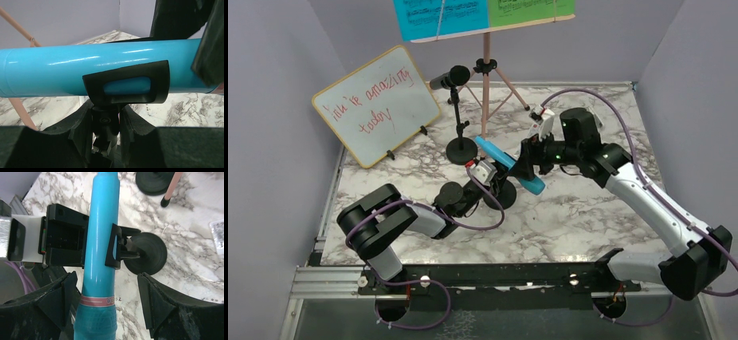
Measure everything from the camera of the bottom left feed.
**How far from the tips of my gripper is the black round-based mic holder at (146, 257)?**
8.0in from the fingertips.

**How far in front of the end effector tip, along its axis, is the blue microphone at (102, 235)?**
About 0.9in, forward only.

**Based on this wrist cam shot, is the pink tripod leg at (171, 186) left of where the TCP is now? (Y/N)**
N.

